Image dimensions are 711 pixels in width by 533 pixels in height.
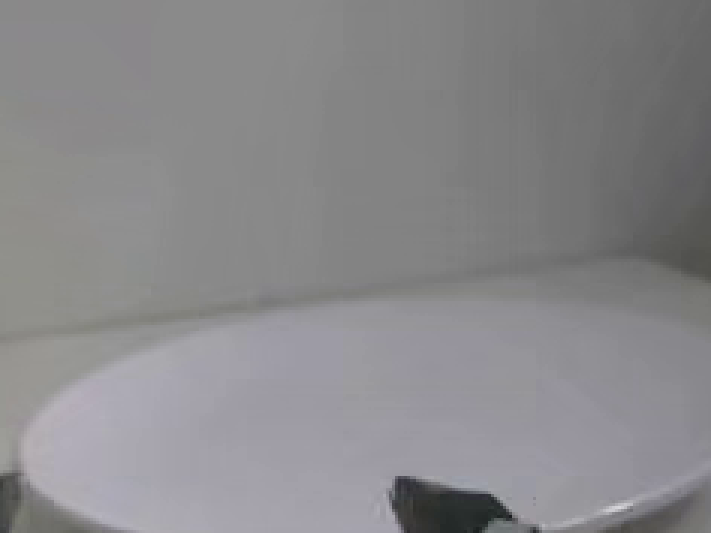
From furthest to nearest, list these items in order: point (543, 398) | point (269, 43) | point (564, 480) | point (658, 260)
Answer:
1. point (658, 260)
2. point (269, 43)
3. point (543, 398)
4. point (564, 480)

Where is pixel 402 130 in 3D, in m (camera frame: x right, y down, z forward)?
(0.032, -0.103, 0.773)

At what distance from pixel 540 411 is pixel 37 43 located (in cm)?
44.3

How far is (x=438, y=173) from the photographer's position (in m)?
0.788

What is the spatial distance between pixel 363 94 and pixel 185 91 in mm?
134

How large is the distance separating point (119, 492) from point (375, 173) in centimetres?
42.2

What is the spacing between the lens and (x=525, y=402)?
501mm

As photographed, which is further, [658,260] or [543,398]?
[658,260]

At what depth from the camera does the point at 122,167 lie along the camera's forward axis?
0.728 m

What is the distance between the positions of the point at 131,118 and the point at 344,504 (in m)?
0.409

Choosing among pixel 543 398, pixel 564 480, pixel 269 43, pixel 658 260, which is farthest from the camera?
pixel 658 260

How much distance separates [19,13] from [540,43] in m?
0.391

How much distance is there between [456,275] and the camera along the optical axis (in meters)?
0.811

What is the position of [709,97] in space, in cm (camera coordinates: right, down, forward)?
(26.6, -13.0, 82.6)

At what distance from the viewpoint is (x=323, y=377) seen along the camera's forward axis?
0.558 meters

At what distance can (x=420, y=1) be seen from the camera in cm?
75.4

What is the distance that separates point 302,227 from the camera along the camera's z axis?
0.772 m

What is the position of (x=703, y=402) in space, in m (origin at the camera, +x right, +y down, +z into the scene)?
(0.136, 0.054, 0.430)

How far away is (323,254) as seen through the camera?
0.781 metres

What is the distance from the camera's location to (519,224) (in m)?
0.814

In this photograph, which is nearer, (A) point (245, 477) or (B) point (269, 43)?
(A) point (245, 477)

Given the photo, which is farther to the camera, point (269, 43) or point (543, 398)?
point (269, 43)

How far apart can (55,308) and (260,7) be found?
0.905 ft
